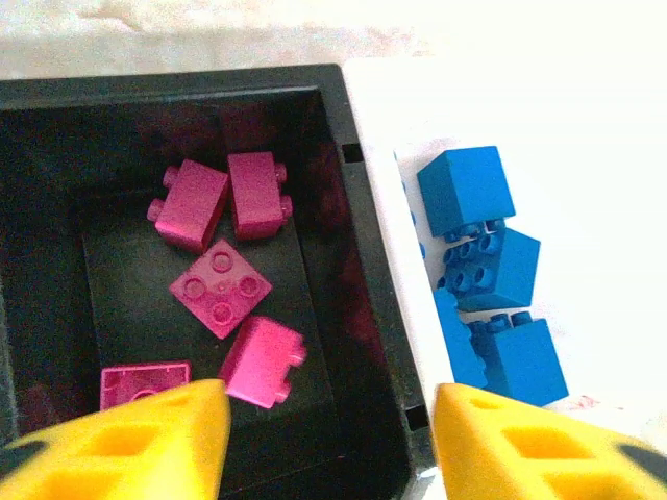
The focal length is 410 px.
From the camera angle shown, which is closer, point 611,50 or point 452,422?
point 452,422

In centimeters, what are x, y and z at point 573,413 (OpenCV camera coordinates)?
(14.1, 9.1, 23.2)

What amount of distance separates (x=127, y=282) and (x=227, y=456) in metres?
0.090

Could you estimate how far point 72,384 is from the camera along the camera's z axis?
0.140m

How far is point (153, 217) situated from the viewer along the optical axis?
0.546 ft

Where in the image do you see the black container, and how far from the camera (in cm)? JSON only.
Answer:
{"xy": [365, 260], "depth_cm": 13.5}

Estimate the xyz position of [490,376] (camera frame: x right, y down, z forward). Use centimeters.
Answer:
(7.8, 5.8, 19.3)

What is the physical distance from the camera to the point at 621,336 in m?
0.251

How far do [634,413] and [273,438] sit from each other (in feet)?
0.708

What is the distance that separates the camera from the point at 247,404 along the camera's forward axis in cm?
18.6

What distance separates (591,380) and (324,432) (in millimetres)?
164

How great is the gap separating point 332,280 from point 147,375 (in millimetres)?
82

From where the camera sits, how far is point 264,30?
0.753 ft

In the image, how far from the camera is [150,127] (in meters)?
0.140

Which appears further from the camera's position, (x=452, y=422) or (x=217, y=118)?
(x=217, y=118)

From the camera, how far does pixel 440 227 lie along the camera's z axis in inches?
8.49

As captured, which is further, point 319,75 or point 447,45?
point 447,45

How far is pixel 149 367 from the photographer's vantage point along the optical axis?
0.158 meters
